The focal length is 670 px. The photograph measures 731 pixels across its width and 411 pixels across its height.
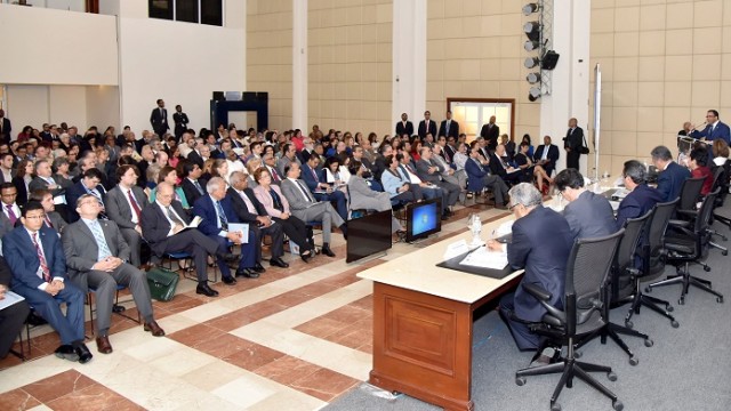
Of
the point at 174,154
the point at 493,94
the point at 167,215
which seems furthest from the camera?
the point at 493,94

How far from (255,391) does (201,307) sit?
2040mm

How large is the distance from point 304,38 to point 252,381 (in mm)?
15874

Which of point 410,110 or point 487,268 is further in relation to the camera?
point 410,110

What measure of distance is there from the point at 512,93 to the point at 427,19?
303cm

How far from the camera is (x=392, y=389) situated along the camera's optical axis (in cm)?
467

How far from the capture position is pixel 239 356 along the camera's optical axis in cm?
543

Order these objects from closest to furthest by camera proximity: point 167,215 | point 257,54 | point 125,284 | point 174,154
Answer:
1. point 125,284
2. point 167,215
3. point 174,154
4. point 257,54

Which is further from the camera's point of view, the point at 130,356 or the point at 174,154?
the point at 174,154

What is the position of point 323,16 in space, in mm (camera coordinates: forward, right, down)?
(19000, -1189, -5390)

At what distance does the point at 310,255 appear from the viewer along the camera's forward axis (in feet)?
27.8

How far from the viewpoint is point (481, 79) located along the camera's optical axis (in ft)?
54.7

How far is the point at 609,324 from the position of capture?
17.7 feet

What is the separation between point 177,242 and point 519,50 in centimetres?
1141

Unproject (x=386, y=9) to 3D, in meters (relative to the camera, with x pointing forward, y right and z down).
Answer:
(17.62, 0.56, -5.18)

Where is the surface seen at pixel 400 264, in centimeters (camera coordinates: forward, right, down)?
(485, 25, 43)

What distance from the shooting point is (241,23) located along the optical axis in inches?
811

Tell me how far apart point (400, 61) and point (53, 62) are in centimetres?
868

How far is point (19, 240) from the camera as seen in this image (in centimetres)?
541

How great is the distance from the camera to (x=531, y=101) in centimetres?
1571

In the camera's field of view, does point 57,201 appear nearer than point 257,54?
Yes

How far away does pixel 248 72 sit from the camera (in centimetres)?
2092

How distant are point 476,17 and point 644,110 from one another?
15.1 feet
